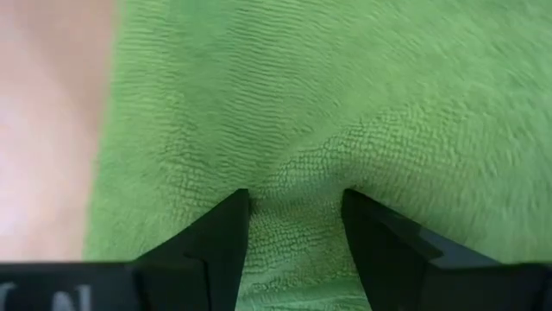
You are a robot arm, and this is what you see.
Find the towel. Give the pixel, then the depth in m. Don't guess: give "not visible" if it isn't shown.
(x=297, y=203), 0.105 m
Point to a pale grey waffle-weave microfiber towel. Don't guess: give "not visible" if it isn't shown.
not visible
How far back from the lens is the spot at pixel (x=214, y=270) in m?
0.062 m or so.
